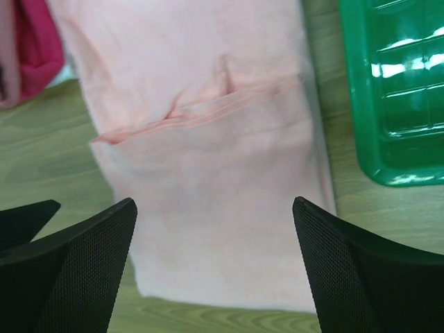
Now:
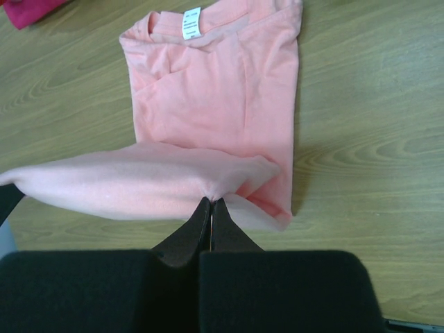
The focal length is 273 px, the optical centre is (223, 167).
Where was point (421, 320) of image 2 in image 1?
out of view
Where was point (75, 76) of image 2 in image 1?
[36, 178]
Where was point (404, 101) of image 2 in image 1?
out of view
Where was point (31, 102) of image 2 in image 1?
out of view
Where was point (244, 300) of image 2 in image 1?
on the gripper
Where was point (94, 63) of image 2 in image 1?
[59, 169]
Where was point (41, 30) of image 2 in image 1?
out of view
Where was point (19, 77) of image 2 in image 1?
out of view
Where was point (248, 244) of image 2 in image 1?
on the gripper
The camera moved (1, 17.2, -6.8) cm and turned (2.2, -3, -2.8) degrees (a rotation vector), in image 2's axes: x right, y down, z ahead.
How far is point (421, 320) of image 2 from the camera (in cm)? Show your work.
Same point in image 1: out of view, so can't triangulate
Estimated depth ≈ 28.5 cm
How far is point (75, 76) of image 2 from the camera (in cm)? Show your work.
Same point in image 1: (36, 178)
Lens distortion: small
Corrected for the turn = (36, 178) rotated by (-2.2, 3, 2.8) degrees = (55, 179)
Parallax in y = 179 - 76 = 103 px
Pixels from centre = 179 - 167 = 12 px
Depth = (focal length · move down - pixels from centre · move ahead) / parallax = (273 · 17.2 - 12 · (-6.8)) / 103 = (4695.6 - (-81.6)) / 103 = 4777.2 / 103 = 46.4 cm
